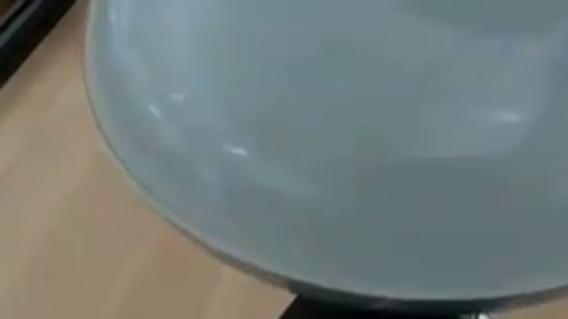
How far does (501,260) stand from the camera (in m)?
0.078

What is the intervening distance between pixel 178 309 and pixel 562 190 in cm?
21.4

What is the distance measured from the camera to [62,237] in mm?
311

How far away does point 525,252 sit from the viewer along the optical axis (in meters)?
0.078

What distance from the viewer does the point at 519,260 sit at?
0.255ft

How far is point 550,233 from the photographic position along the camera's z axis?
79 mm

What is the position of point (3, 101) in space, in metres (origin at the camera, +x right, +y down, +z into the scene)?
(-0.168, -0.034, 0.399)

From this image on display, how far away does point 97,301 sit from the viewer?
28.0 centimetres

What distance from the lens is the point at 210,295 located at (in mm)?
276

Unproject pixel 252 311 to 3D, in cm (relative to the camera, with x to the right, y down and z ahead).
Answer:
(-1.3, 6.1, 26.8)

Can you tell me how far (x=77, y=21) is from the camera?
0.461 meters

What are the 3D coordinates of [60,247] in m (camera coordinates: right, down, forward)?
(-0.102, 0.041, 0.306)

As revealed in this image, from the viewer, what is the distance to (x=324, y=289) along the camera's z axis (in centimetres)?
7.7
